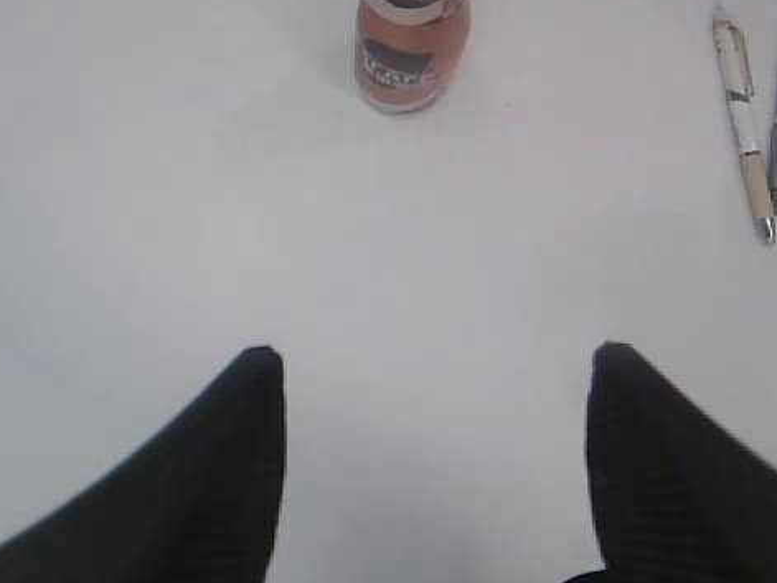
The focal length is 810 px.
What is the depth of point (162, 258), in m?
0.441
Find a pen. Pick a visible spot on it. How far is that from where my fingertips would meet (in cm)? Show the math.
Where the fingertips would meet: at (438, 404), depth ≈ 12.0 cm
Pen: at (731, 55), depth ≈ 49.8 cm
Ahead = object depth - fingertip depth = 49.8 - 12.0 = 37.8 cm
Right of the fingertips ≈ 18.6 cm
Down from the fingertips ≈ -11.4 cm
Distance = sqrt(ahead^2 + right^2 + down^2) = sqrt(37.8^2 + 18.6^2 + (-11.4)^2) = 43.6 cm
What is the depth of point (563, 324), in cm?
45.5
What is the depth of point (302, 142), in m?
0.463
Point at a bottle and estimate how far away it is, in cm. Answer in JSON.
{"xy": [413, 17], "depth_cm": 36.6}
